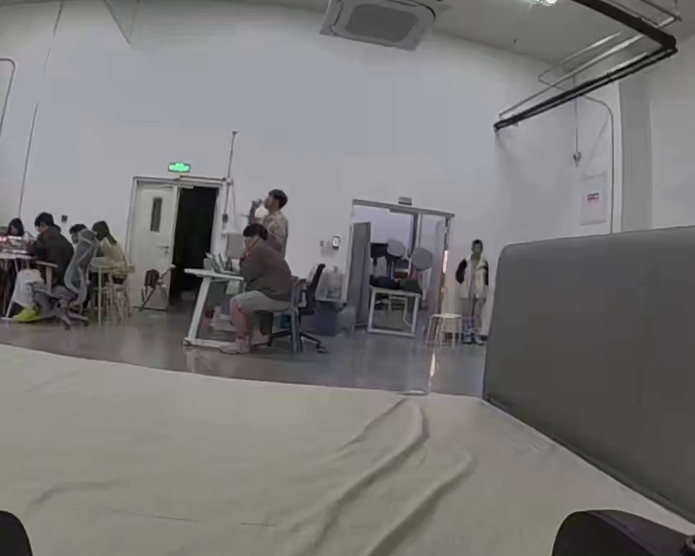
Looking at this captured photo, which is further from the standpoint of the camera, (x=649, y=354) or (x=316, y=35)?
(x=316, y=35)

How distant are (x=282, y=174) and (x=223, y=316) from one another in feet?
10.419

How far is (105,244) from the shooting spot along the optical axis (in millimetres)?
5268

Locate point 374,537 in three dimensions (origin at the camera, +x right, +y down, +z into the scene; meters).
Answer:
(0.044, 0.350, 0.575)

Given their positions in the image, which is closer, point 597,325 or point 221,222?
point 597,325

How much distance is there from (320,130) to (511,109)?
3.390 m

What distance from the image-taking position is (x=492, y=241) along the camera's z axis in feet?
25.620

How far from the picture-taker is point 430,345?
676.5 cm

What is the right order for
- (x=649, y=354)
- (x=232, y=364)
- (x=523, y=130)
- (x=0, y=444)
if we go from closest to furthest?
(x=0, y=444), (x=649, y=354), (x=232, y=364), (x=523, y=130)

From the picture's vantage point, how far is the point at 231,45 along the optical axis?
695.1cm

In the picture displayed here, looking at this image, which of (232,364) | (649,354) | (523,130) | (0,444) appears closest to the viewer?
(0,444)

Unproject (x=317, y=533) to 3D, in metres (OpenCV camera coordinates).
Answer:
(-0.033, 0.342, 0.569)

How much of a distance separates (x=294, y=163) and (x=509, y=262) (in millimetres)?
6188

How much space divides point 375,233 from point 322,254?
96.1 cm

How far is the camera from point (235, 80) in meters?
6.983

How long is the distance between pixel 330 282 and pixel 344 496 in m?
6.315

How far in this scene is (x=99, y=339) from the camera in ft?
13.106

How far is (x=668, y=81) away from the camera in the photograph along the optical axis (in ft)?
20.750

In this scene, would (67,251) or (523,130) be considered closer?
(67,251)

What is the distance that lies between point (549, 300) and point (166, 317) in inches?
232.50

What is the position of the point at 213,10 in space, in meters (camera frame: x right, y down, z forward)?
(-2.136, -4.538, 6.870)

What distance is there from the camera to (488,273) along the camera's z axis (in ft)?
24.837

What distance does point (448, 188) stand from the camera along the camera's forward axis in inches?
301.49
